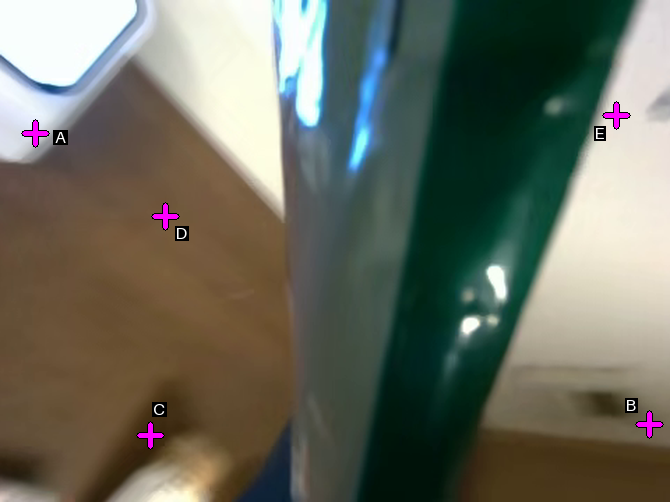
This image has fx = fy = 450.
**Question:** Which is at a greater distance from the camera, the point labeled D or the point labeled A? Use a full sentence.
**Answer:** As for the point labeled D and the point labeled A, the farther away is the point labeled D.

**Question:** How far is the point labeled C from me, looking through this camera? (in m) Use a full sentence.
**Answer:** From where the picture was taken, the point labeled C is about 0.338 meters away.

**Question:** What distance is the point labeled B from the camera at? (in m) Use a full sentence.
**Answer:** Looking through the camera, the point labeled B is about 0.581 meters away.

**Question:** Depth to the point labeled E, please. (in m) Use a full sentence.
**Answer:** The distance between the camera and the point labeled E comes out to 0.274 meters.

